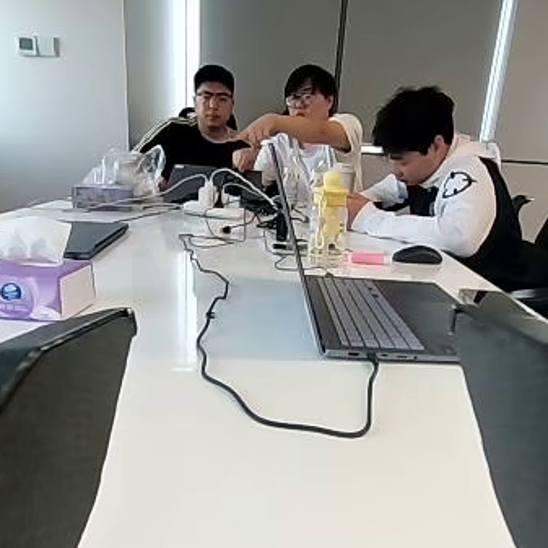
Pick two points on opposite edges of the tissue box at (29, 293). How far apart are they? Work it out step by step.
Physical size ≈ 6.4 cm
Endpoints: (29, 265), (29, 319)
Apparent size = 319 - 265 = 54 px
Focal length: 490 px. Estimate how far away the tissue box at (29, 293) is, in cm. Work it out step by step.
Distance from the camera = focal length · physical size / apparent size = 490 · 6.4 / 54 = 58.1 cm
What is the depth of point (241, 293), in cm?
72.7
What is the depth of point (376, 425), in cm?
41.7
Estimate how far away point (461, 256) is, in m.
1.232
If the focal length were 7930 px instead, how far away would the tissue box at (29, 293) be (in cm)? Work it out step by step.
Distance from the camera = focal length · physical size / apparent size = 7930 · 6.4 / 54 = 939.9 cm
